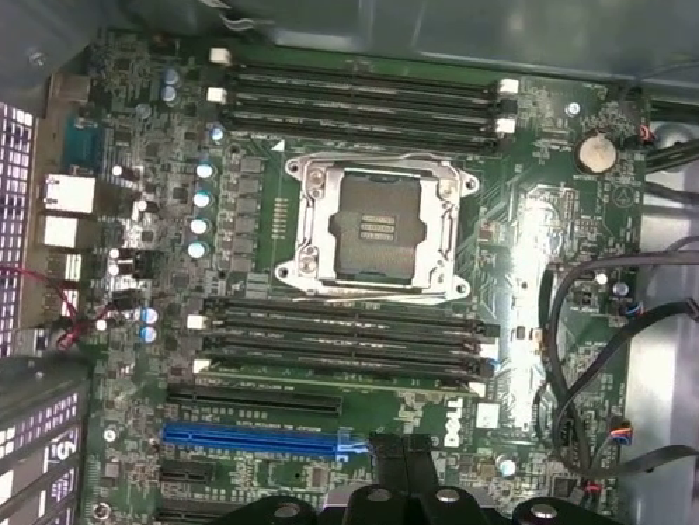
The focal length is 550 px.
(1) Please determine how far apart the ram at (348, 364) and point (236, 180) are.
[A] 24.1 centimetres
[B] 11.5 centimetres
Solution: B
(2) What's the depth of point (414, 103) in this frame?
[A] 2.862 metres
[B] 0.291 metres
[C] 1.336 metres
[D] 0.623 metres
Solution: B
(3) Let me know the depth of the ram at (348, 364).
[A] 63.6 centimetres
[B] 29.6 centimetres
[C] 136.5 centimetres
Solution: B
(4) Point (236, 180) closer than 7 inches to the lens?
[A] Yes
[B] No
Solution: B
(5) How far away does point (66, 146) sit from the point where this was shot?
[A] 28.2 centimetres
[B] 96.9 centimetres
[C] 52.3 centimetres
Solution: A
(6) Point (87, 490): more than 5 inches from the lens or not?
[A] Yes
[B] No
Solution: A
